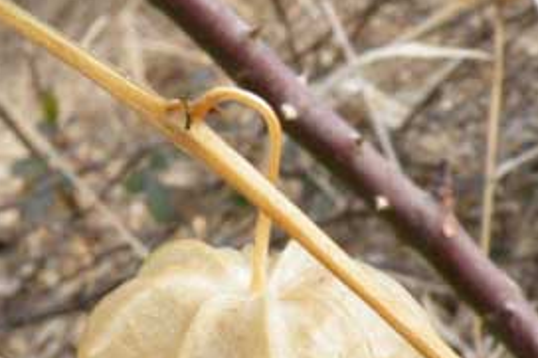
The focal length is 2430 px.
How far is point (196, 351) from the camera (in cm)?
21.1
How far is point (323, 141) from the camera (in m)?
0.272
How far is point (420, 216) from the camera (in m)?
0.278
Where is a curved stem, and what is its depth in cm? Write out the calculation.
Location: (269, 167)
Opposite edges: (232, 86), (264, 289)
Size in pixels = √((264 − 232)² + (289 − 86)²) = 206 px
Actual size ≈ 1.7 cm
Distance = focal length × actual size / size in pixels = 2430 × 1.7 / 206 = 20.1 cm
